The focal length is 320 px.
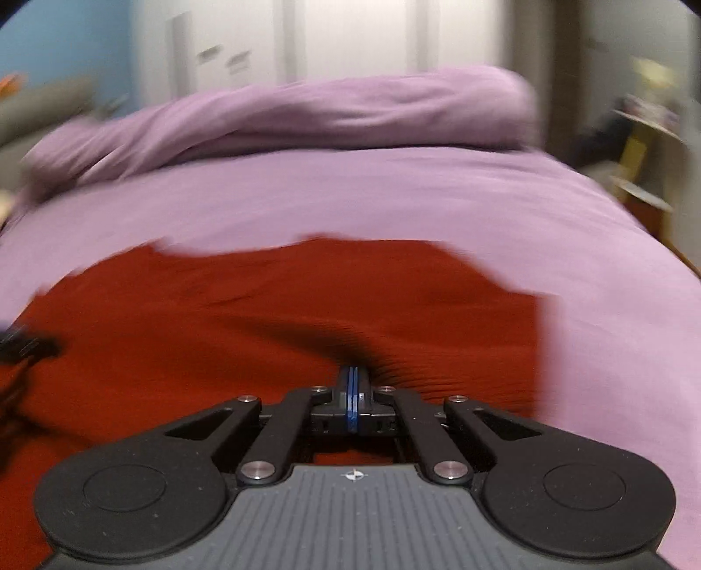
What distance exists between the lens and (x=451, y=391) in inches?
5.00

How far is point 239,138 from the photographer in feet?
2.21

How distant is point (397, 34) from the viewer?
142.9 cm

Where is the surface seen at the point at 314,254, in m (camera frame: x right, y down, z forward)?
(-0.033, -0.034, 0.261)

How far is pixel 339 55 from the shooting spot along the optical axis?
155.0cm

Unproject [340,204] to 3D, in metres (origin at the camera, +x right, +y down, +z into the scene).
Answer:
(-0.016, -0.106, 0.369)

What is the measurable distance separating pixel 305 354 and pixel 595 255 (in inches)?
11.24

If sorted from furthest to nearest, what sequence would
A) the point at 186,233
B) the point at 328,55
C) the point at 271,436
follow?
the point at 328,55 → the point at 186,233 → the point at 271,436

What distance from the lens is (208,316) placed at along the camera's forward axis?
0.622 feet

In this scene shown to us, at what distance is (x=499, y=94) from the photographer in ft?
1.87

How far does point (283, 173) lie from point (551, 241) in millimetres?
416

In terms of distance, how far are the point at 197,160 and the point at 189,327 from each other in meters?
0.71

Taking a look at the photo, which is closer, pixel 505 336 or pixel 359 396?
pixel 359 396

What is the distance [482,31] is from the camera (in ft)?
4.35

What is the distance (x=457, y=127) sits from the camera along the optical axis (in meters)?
0.61

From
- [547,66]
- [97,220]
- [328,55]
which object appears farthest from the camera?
[547,66]

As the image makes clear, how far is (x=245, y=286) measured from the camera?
234mm

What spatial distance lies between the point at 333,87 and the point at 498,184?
46.8cm

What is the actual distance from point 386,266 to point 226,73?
2.16m

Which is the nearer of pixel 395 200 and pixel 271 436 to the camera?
pixel 271 436

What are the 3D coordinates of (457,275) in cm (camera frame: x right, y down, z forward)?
(6.9, -1.4, 21.3)

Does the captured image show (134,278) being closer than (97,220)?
Yes

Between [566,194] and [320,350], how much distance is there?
0.43 meters
